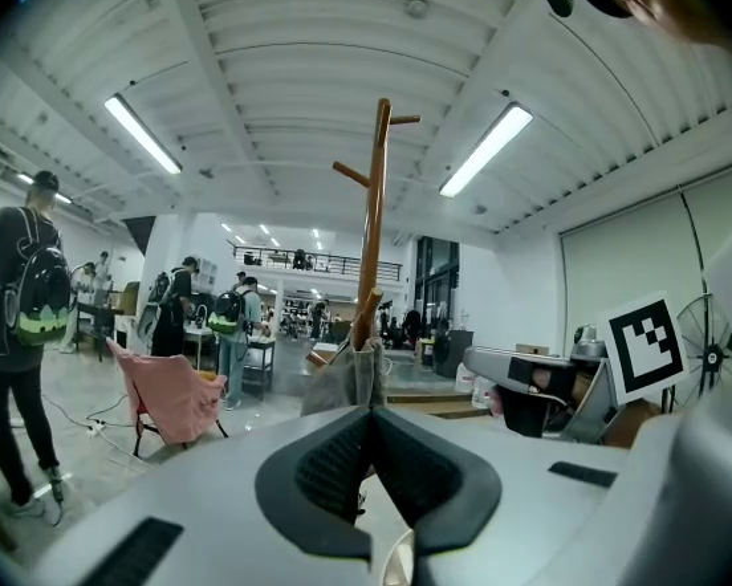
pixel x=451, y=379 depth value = 3.49 m.
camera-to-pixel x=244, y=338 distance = 2.16 m.
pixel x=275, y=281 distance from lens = 4.66 m.
